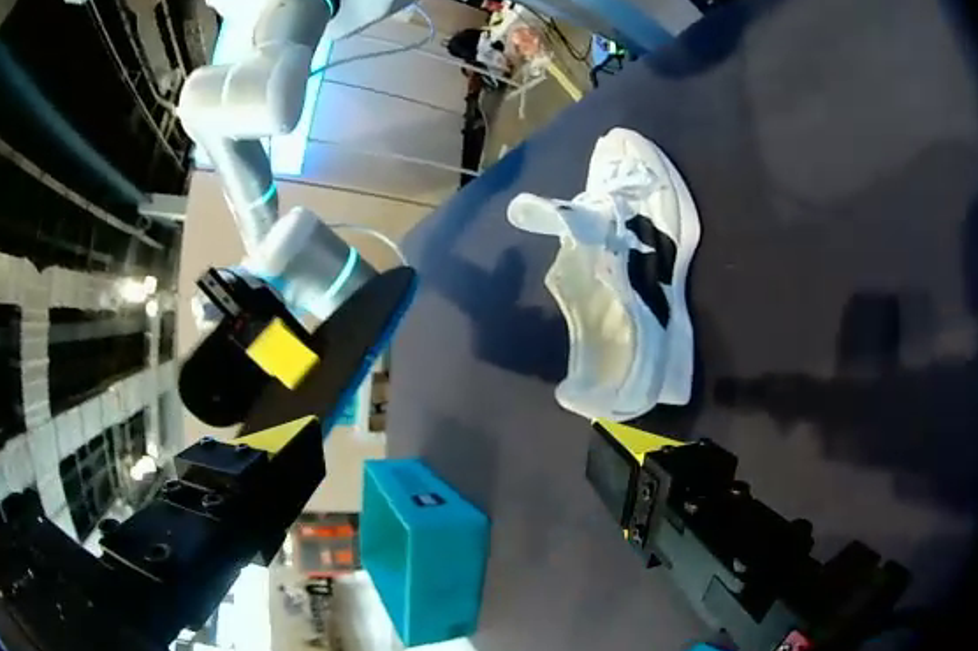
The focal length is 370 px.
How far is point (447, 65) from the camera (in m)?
2.563
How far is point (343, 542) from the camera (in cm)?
345.3
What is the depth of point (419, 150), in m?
2.460
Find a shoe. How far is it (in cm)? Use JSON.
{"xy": [628, 233], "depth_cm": 28.7}
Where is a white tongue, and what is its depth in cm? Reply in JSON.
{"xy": [532, 219], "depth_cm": 29.5}
